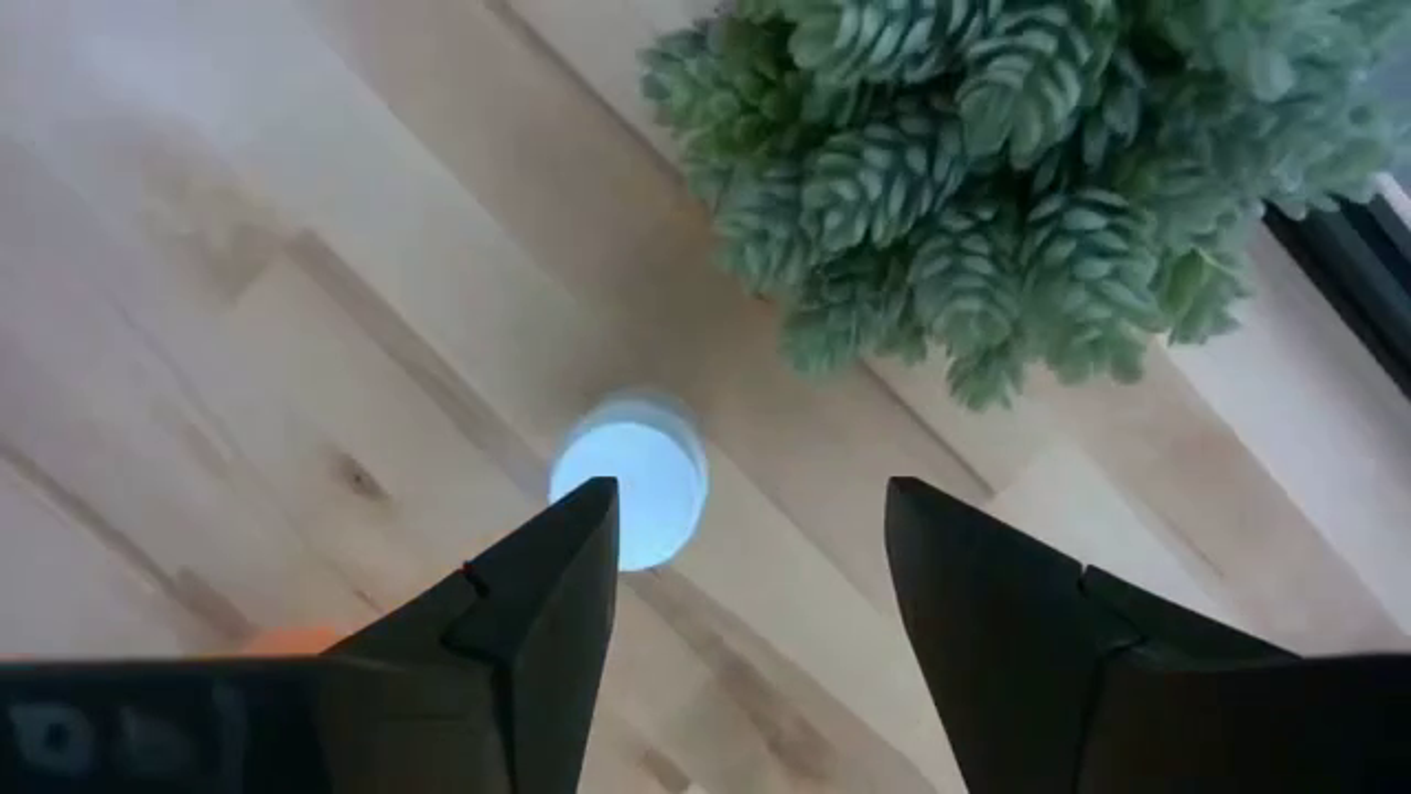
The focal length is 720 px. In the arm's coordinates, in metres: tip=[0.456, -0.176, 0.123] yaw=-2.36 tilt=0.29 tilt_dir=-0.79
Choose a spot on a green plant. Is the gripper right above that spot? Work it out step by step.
Green plant: at (986, 168)
Going straight down, the gripper lands at: (730, 420)
Gap right in the image ≈ 0.040 m
Gap up in the image ≈ 0.057 m
Image right, in the arm's axes = (cos(yaw), sin(yaw)) = (cos(-2.36), sin(-2.36)) = (-0.710, -0.704)
Image up, in the arm's axes = (-sin(yaw), cos(yaw)) = (0.704, -0.710)
Move = gap right × image right + gap up × image up = 0.040 × (-0.710, -0.704) + 0.057 × (0.704, -0.710) = (0.012, -0.069) m
Target = tip + move = (0.456, -0.176) + (0.012, -0.069) = (0.468, -0.245) m
Length of the move = √(0.012² + (-0.069)²) = 0.070 m
Lined up (within 0.02 m)? 0.070 ≥ 0.02, so no
